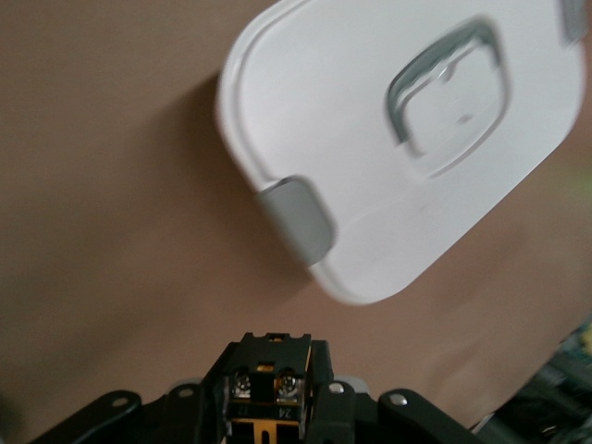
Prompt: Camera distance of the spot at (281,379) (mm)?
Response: 122 millimetres

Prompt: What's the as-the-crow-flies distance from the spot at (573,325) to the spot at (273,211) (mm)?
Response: 877 millimetres

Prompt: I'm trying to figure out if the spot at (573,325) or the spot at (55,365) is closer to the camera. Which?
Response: the spot at (55,365)

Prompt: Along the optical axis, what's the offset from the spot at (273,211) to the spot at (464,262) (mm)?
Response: 332 millimetres

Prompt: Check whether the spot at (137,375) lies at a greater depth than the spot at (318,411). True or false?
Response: true

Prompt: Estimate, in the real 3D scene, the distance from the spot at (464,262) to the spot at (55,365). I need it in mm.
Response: 557 millimetres

